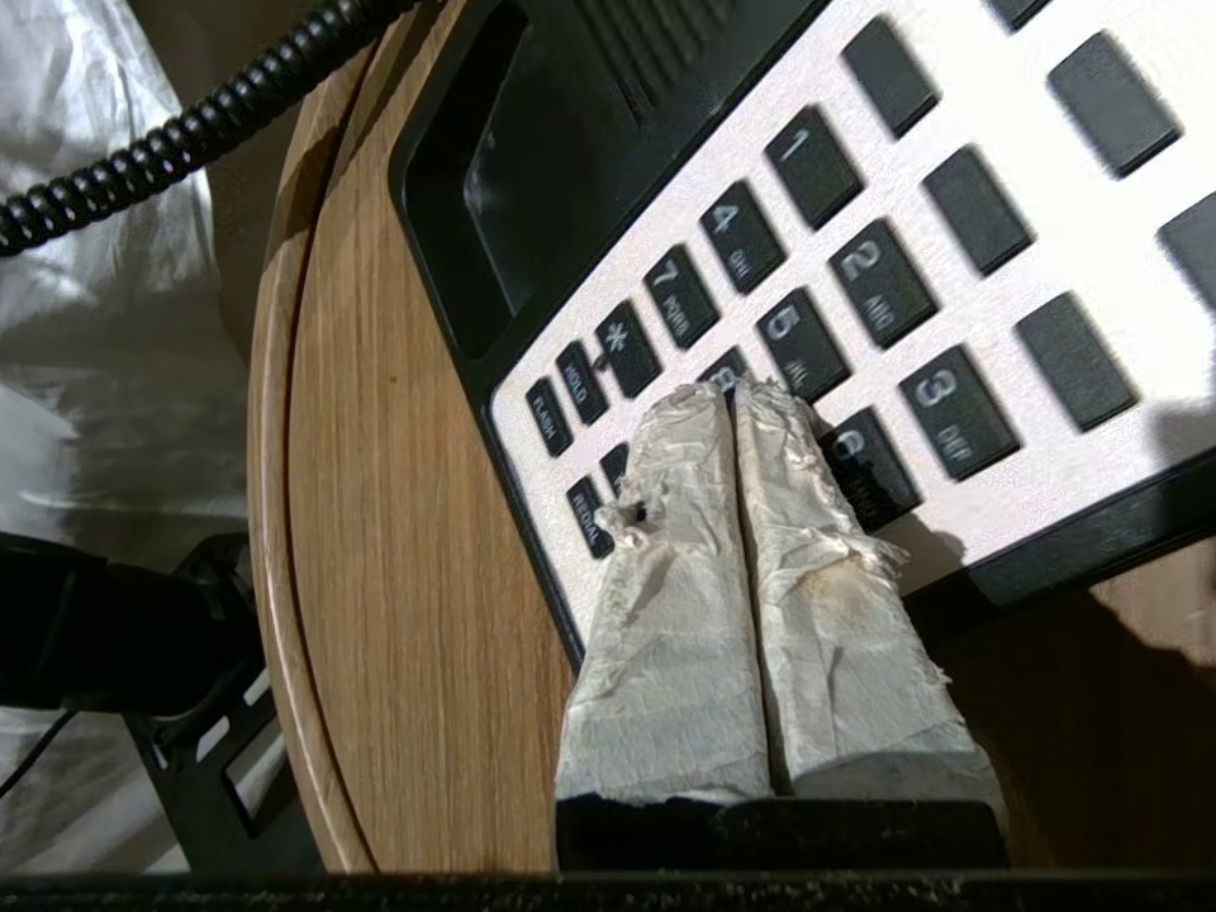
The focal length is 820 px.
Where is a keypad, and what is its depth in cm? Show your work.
Location: (792, 331)
Endpoints: (778, 304), (825, 391)
Apparent size = sqrt((825 - 778)**2 + (391 - 304)**2) = 99 px
Real size ~ 1.5 cm
Depth = focal length * real size / apparent size = 820 * 1.5 / 99 = 12.4 cm
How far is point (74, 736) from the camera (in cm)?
63.8
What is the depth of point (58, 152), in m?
0.378
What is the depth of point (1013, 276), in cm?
9.7
